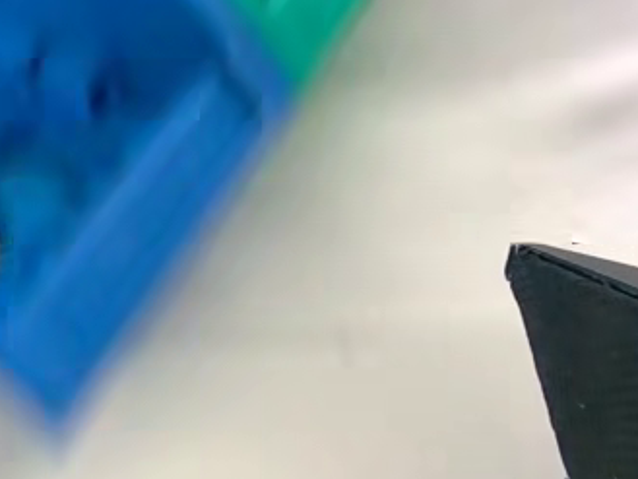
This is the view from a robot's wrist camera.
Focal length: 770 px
Along the optical axis, the point at [367, 313] is offset behind the point at [57, 365] by 5.2 cm.
The z-distance from the camera to the point at [76, 43] is 23.8 cm.
Of the point at [549, 59] and the point at [200, 74], the one nearer the lens is the point at [200, 74].
From the viewpoint of this photo, the point at [280, 2] is 23.0 cm away.
The point at [625, 429] sits 8.1 cm from the camera.
